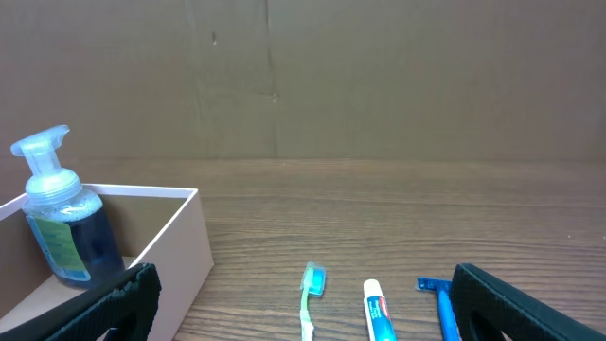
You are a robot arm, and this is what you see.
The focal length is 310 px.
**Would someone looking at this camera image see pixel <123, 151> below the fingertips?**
no

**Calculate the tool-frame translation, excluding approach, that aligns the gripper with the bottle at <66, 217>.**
22.6 centimetres left; 9.3 centimetres down

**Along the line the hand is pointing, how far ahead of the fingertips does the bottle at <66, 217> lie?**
17.4 centimetres

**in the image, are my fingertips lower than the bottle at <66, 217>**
yes

